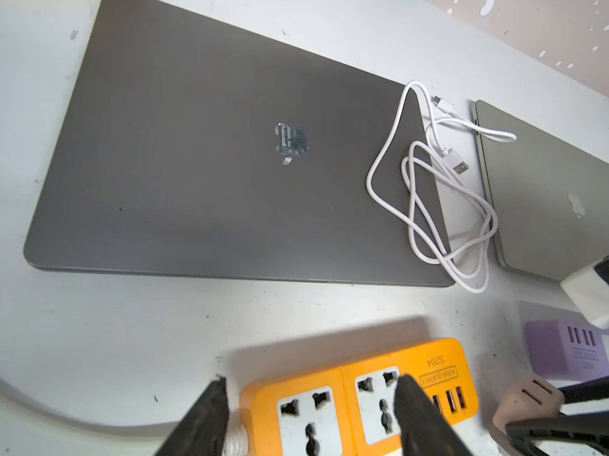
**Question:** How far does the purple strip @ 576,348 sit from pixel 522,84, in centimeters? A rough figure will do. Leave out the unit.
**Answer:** 39

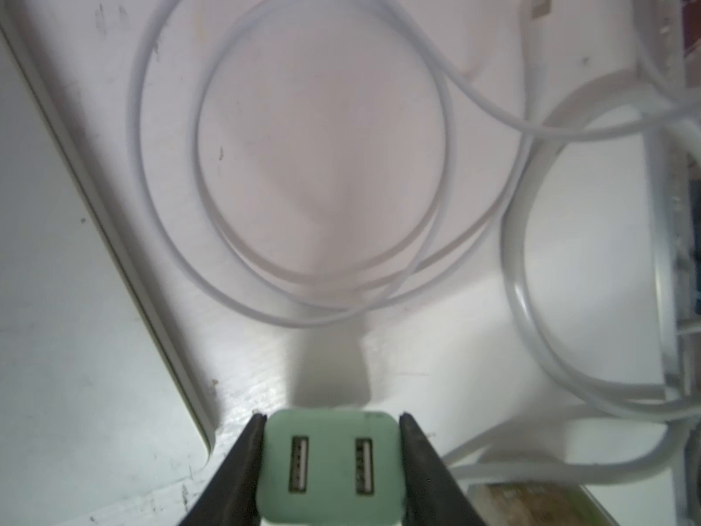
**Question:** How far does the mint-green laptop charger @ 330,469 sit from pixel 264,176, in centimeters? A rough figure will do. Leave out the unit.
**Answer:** 8

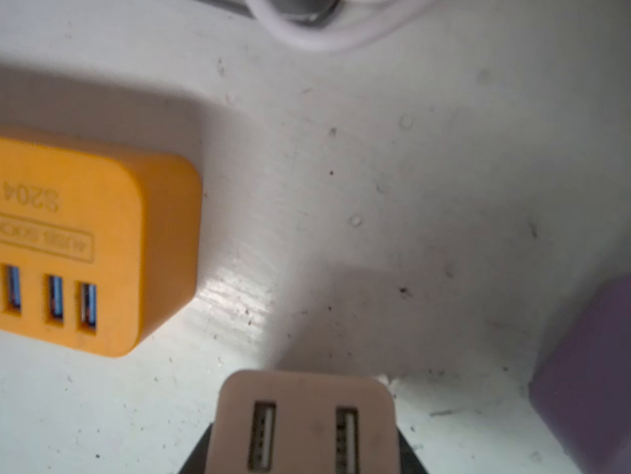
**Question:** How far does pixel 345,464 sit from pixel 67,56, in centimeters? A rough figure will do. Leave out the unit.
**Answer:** 12

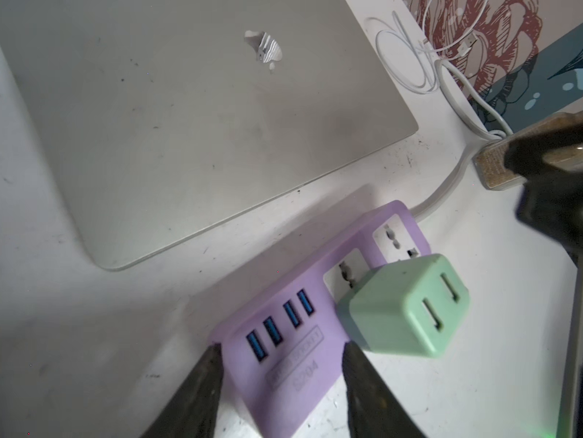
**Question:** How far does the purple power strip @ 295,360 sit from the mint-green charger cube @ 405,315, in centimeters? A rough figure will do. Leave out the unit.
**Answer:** 5

